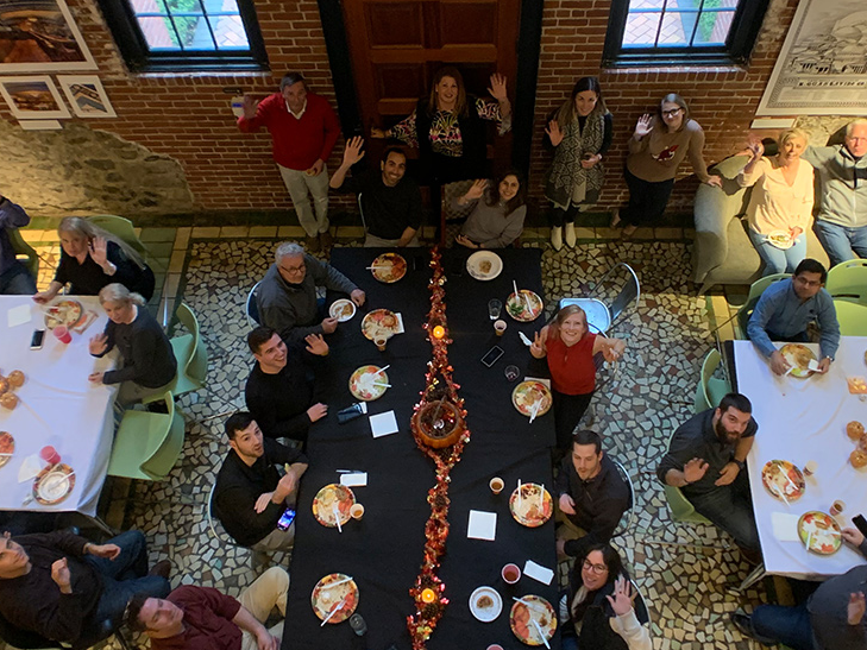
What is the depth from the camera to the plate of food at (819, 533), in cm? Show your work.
Edges: (797, 533), (841, 533)
Real size across the view ≈ 29.5 cm
Size in the image = 841 − 797 = 44 px
Focal length ≈ 730 px
Distance from the camera = focal length × real size / size in the image = 730 × 29.5 / 44 = 489.4 cm
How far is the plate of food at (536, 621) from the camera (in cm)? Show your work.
Edges: (533, 594), (533, 646)
Real size across the view ≈ 32.5 cm
Size in the image = 646 − 594 = 52 px
Distance from the camera = focal length × real size / size in the image = 730 × 32.5 / 52 = 456.2 cm
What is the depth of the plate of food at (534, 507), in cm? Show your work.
Edges: (531, 482), (531, 528)
Real size across the view ≈ 31.1 cm
Size in the image = 528 − 482 = 46 px
Distance from the camera = focal length × real size / size in the image = 730 × 31.1 / 46 = 493.5 cm
